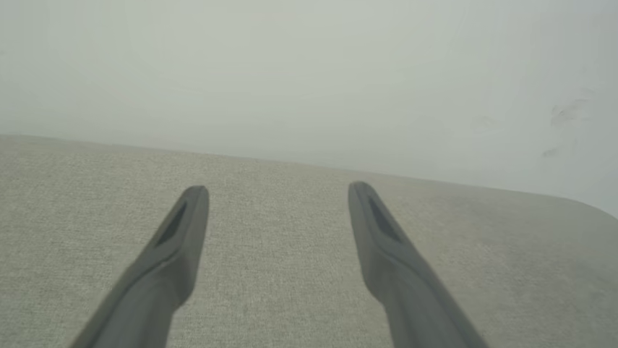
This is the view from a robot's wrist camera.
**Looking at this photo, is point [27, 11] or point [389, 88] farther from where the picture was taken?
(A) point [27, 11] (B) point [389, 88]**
B

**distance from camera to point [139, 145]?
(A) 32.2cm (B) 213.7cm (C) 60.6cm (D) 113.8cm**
C

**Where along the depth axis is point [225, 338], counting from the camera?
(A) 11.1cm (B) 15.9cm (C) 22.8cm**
C

